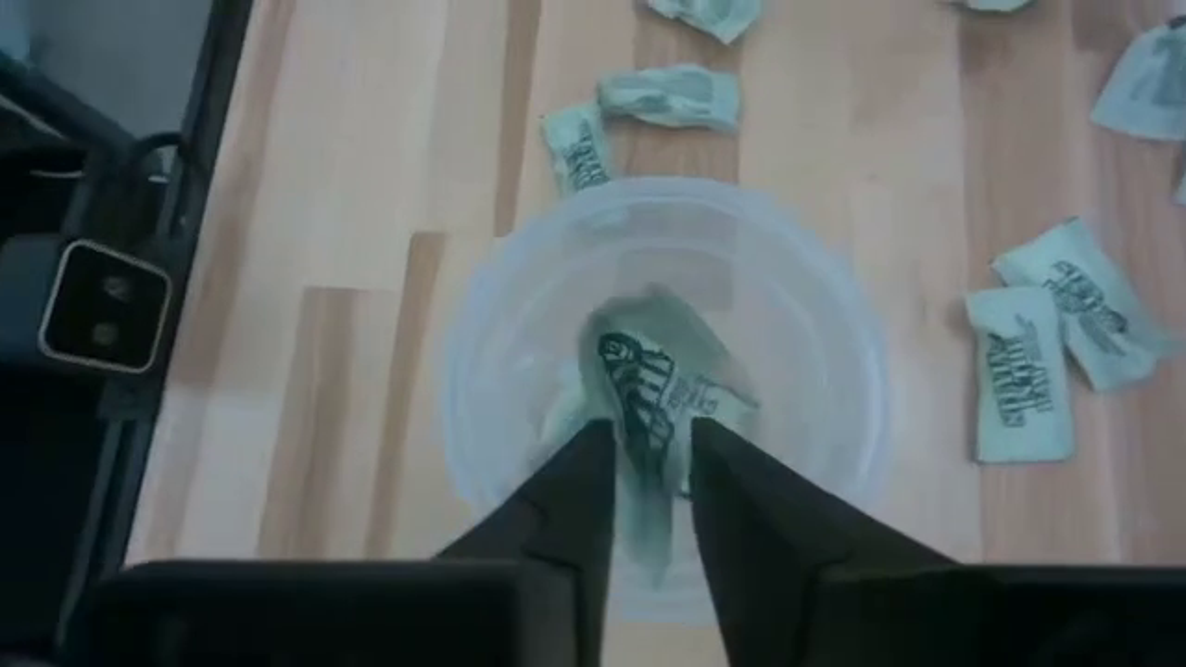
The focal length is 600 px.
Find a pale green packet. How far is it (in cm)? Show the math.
Position in the image: (1023, 419)
Edges: (1013, 287), (1026, 459)
Size in pixels = √((1026 − 1013)² + (459 − 287)²) = 172 px
Real size ≈ 6.3 cm
Depth = focal length × real size ÷ size in pixels = 600 × 6.3 ÷ 172 = 22.0 cm
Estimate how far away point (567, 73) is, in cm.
26.4
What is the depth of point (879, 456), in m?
0.144
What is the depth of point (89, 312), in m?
0.215
